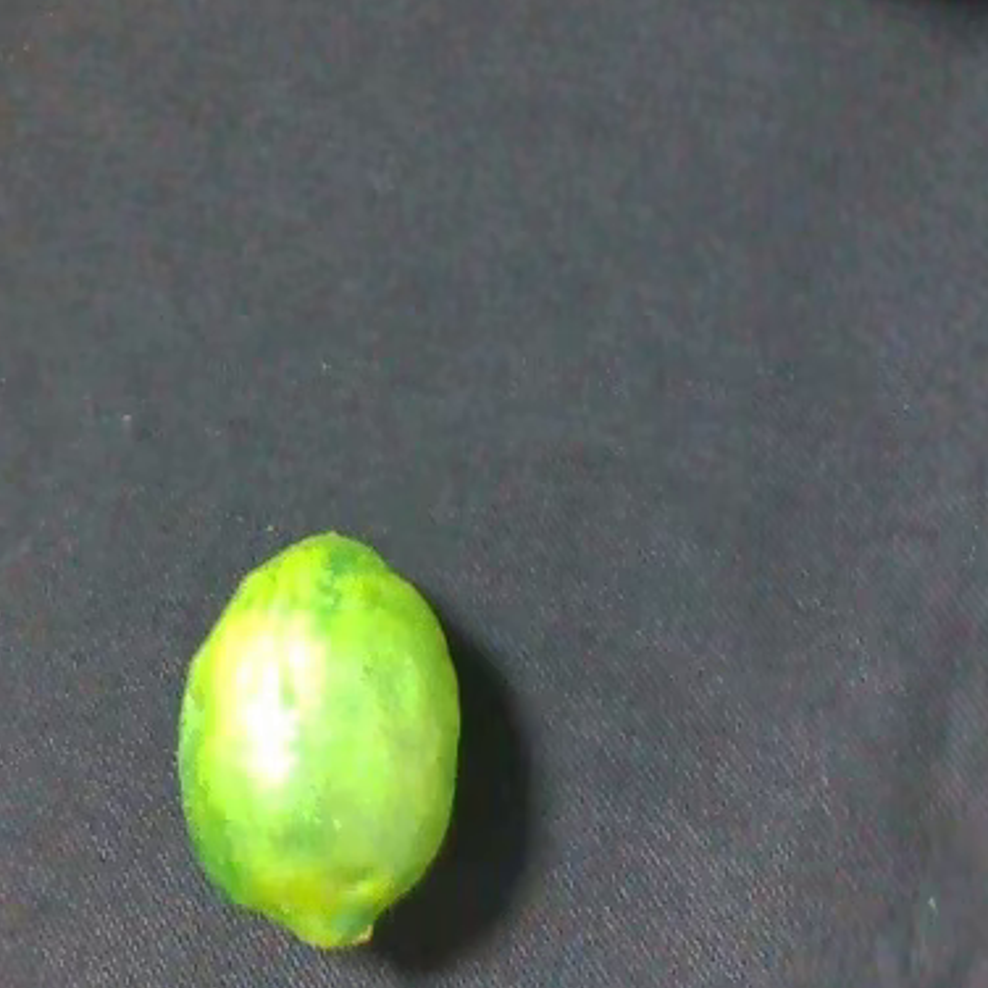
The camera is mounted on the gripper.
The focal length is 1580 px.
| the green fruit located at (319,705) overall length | 0.090 m |
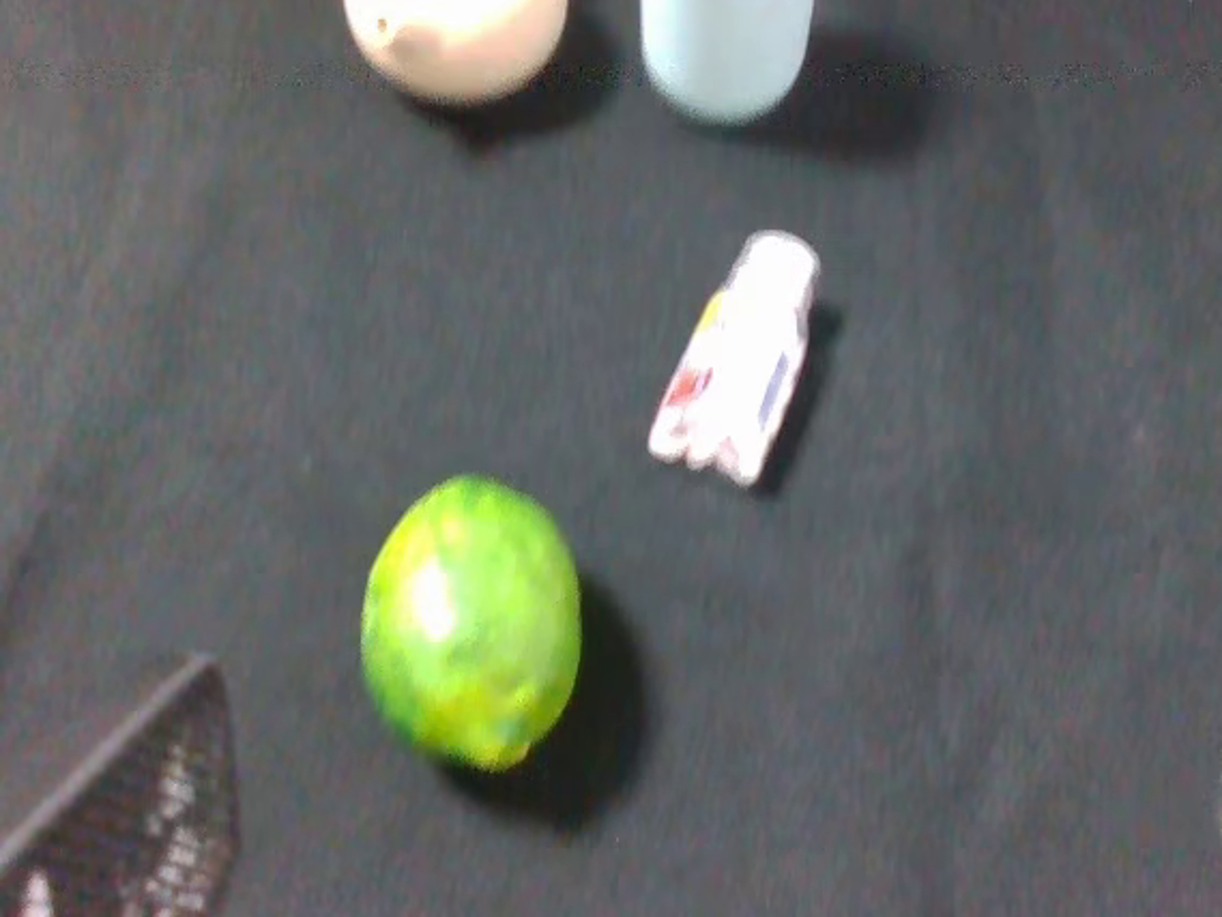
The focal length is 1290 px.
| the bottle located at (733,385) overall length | 0.091 m |
